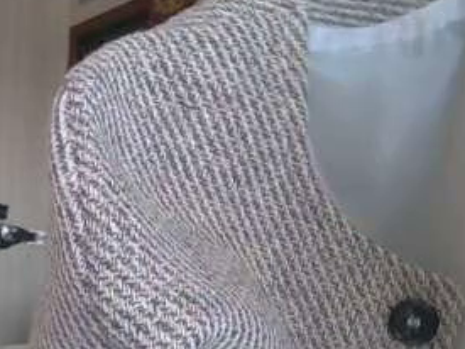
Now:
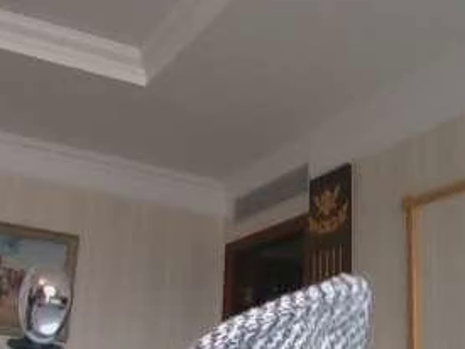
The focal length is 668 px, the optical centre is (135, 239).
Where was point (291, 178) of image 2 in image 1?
out of view
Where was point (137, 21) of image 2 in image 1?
out of view
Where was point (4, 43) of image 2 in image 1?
out of view
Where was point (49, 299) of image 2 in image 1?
out of view
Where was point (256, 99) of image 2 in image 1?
out of view
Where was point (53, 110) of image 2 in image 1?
out of view
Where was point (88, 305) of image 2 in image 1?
out of view
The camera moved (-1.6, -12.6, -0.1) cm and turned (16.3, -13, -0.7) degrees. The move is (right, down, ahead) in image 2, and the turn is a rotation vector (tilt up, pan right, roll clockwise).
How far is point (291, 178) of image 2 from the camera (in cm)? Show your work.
Match in image 1: out of view, so can't triangulate
Estimated depth ≈ 366.4 cm
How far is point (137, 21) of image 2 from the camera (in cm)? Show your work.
Match in image 1: out of view, so can't triangulate
Estimated depth ≈ 281.9 cm
